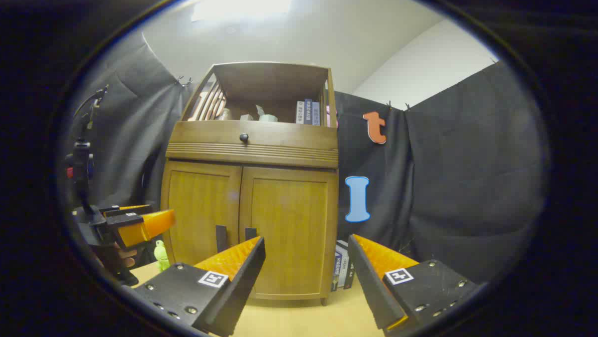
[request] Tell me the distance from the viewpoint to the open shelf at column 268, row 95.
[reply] 91.0 centimeters
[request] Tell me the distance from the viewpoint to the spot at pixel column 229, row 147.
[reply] 41.7 centimeters
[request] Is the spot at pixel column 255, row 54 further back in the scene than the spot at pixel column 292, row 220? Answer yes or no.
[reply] Yes
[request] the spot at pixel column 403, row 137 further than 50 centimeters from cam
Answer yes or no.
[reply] Yes
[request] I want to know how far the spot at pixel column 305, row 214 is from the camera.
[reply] 42.3 centimeters
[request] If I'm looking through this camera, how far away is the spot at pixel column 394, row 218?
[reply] 92.6 centimeters
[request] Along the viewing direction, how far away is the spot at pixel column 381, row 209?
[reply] 98.4 centimeters
